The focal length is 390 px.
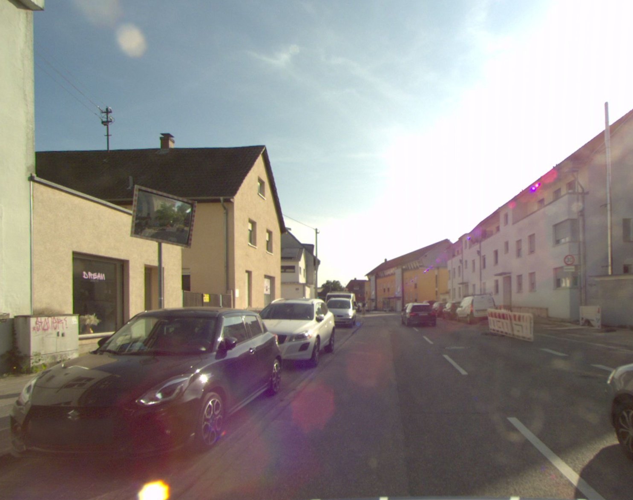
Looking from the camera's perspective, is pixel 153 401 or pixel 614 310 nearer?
pixel 153 401

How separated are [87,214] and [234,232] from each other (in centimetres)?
860

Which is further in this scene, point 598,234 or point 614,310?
point 598,234

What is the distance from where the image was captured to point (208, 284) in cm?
1897

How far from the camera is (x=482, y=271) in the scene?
1502 inches

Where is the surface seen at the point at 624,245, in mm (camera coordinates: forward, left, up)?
(20258, -18096, 393)

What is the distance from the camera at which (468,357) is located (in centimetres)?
1073

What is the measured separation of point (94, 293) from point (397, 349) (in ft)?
34.0

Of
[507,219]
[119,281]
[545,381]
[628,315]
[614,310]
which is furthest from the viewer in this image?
[507,219]

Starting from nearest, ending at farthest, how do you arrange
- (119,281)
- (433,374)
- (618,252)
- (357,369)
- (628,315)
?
(433,374), (357,369), (119,281), (628,315), (618,252)

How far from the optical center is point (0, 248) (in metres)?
8.46

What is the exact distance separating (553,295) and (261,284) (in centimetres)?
1800

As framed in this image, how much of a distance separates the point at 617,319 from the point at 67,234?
66.6 ft

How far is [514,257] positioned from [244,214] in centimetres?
2151

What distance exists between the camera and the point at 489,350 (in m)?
11.8

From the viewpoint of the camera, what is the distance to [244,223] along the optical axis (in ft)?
66.2

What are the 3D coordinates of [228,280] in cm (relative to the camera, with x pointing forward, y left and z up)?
(1875, 387, -148)

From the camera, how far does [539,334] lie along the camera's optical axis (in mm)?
13217

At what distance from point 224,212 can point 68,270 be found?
954cm

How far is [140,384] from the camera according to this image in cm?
402

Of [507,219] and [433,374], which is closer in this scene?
[433,374]

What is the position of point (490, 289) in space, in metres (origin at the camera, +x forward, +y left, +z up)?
(35.34, -17.00, -3.75)

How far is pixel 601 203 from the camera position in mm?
20799
